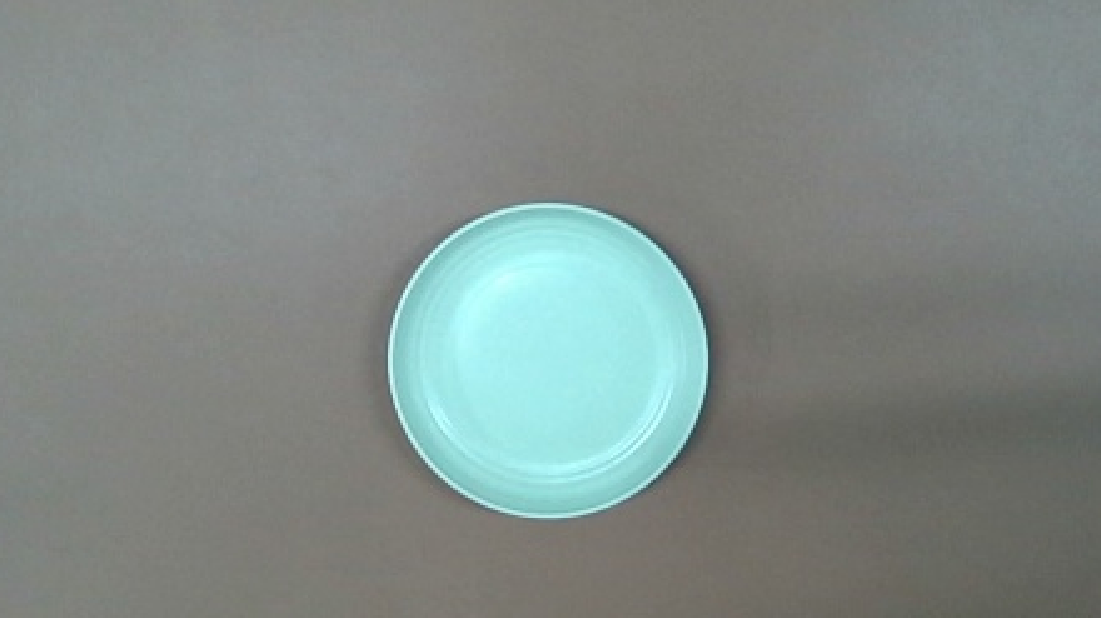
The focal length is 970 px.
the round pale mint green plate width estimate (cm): 19.9
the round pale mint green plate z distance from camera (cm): 62.7
